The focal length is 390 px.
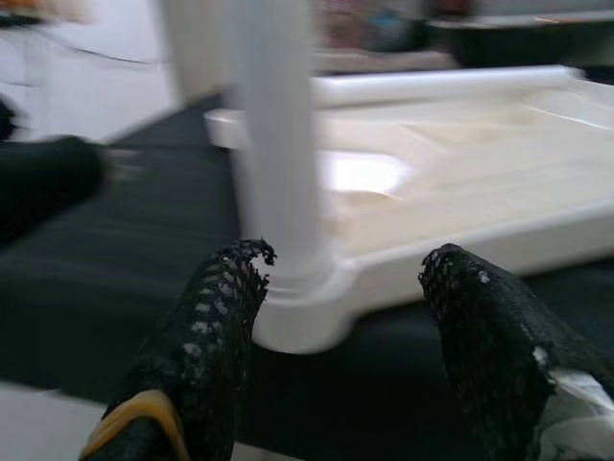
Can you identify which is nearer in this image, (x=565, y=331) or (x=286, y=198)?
(x=565, y=331)

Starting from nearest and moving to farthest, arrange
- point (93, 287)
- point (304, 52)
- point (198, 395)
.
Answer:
1. point (198, 395)
2. point (304, 52)
3. point (93, 287)

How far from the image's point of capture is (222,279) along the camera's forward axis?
0.250ft

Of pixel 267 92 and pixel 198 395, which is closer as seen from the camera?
pixel 198 395

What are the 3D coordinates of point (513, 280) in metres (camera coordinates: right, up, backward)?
(0.040, -0.011, -0.075)

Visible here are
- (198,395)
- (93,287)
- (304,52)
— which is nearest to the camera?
(198,395)

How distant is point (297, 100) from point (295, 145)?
0.64 inches

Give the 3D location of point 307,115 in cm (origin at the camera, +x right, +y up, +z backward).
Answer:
(0.0, 4.1, -14.5)

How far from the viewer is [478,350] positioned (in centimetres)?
7.1

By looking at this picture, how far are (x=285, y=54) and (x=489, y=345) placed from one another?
0.111 m

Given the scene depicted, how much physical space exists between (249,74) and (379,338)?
0.121m

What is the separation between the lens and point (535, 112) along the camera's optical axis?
40.6 cm

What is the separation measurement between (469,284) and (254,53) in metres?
0.102

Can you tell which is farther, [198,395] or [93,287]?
[93,287]

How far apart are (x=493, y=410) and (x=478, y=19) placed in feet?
3.090

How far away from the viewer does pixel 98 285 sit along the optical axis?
22.8 centimetres

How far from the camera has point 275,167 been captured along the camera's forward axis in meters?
0.148

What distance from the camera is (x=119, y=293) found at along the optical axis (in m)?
0.222

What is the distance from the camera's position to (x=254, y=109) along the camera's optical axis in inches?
5.56

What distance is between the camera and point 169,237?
0.268m

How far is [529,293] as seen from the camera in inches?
2.80

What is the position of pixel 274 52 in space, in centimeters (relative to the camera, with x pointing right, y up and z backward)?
(-1.1, 5.9, -13.2)

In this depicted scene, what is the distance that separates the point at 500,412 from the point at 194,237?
232 millimetres
